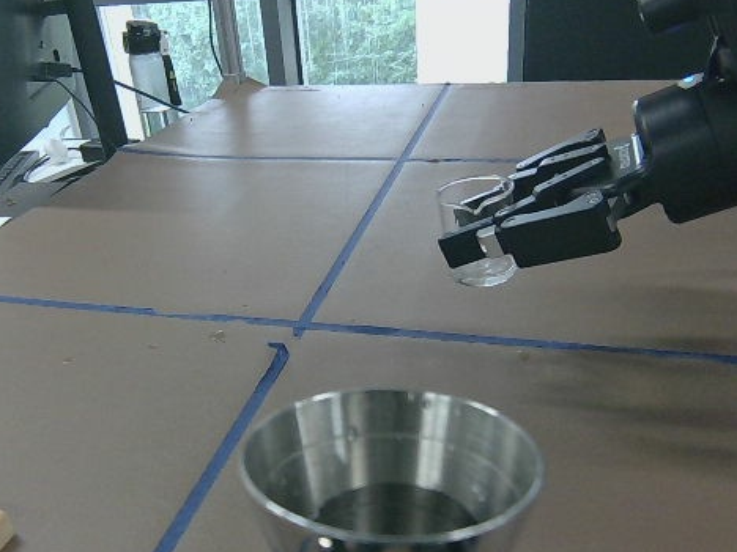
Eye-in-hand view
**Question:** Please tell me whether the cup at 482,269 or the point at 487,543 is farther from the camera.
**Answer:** cup at 482,269

